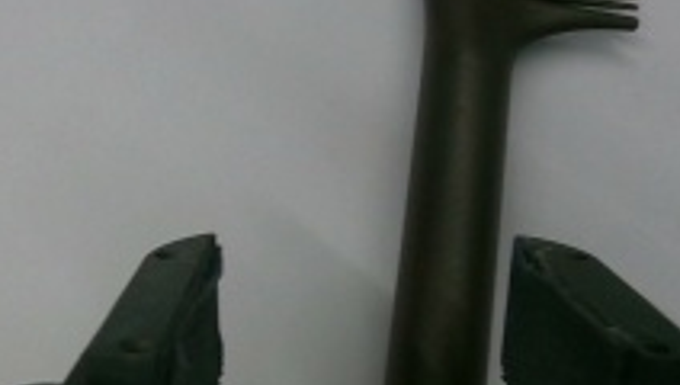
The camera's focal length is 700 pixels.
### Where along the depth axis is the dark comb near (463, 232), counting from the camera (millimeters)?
approximately 124 mm

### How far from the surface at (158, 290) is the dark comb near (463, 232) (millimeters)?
approximately 61 mm

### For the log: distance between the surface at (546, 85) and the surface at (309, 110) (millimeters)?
approximately 53 mm

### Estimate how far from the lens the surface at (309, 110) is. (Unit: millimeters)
approximately 157 mm

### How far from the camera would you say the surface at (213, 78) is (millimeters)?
approximately 160 mm

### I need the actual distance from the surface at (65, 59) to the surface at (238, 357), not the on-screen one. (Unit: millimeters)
approximately 80 mm

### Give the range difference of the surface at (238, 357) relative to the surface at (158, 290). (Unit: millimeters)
approximately 59 mm

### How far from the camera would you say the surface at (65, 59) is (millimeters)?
approximately 162 mm

